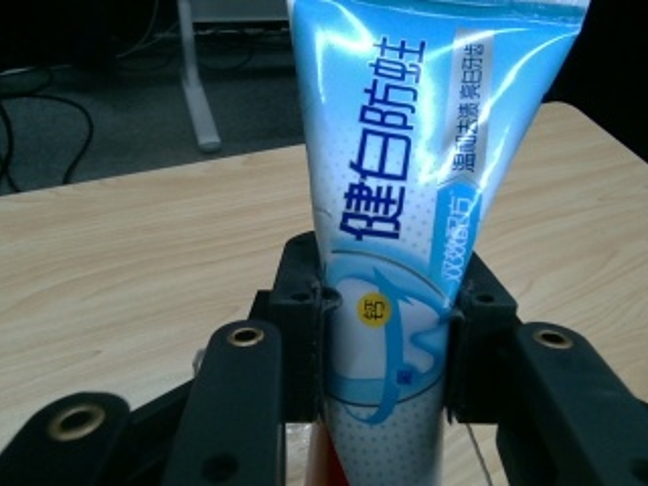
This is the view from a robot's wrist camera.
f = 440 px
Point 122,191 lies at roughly 399 millimetres from the camera.
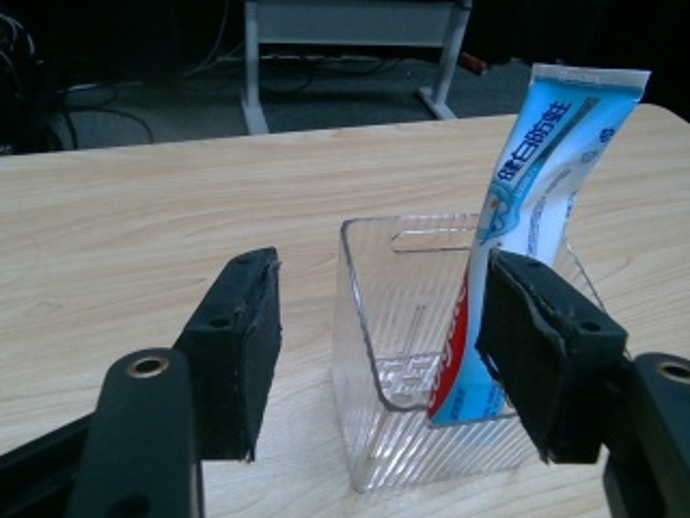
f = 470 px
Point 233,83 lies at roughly 1805 millimetres from the camera.
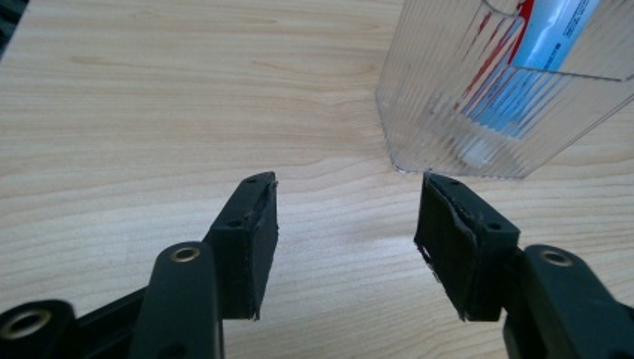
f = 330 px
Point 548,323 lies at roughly 53 millimetres from the camera.
